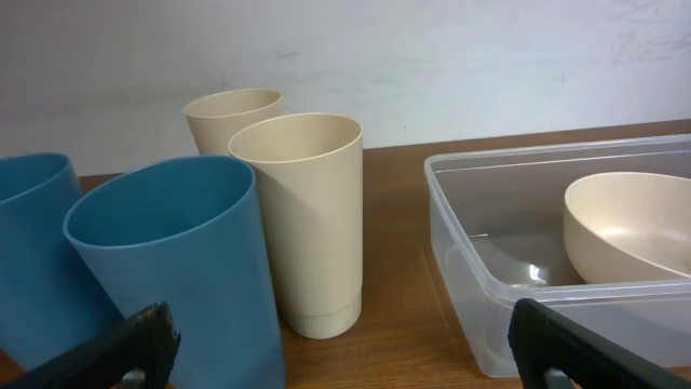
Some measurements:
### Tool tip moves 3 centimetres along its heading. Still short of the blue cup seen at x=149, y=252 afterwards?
Yes.

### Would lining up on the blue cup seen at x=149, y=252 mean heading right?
No.

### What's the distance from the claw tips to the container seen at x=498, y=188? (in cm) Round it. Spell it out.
Thirty-one centimetres.

